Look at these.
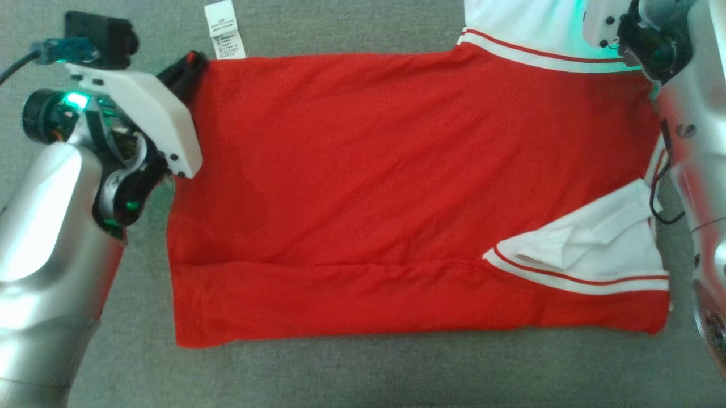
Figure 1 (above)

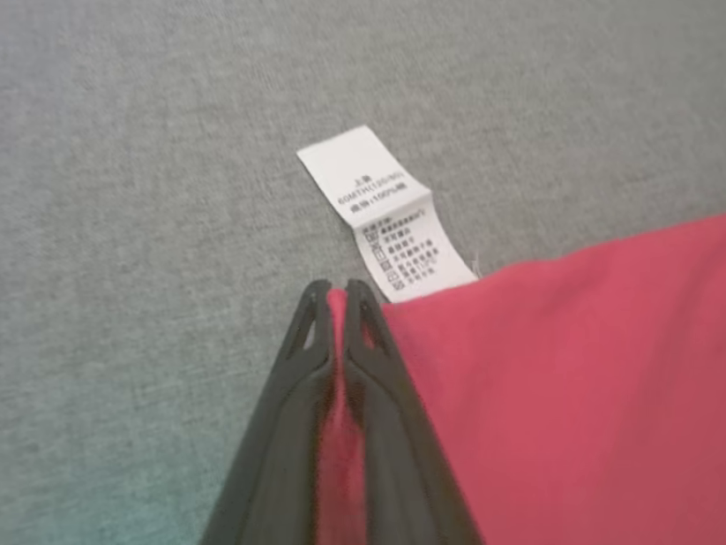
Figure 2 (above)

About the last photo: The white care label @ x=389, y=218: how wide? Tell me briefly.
The white care label @ x=389, y=218 is roughly 0.028 m across.
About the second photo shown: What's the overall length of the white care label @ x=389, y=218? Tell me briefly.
The estimated length of the white care label @ x=389, y=218 is 0.058 m.
